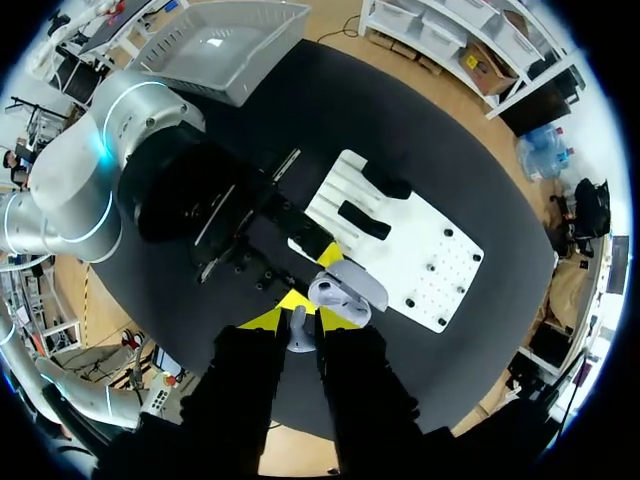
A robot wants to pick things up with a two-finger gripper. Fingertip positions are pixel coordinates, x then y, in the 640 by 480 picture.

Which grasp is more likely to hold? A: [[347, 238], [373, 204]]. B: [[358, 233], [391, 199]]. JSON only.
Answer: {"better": "A", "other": "blocked"}

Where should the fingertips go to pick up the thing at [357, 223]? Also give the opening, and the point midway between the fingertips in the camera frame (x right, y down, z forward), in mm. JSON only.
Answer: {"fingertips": [[352, 234], [368, 207]], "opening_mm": 42, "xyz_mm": [68, -16, 267]}

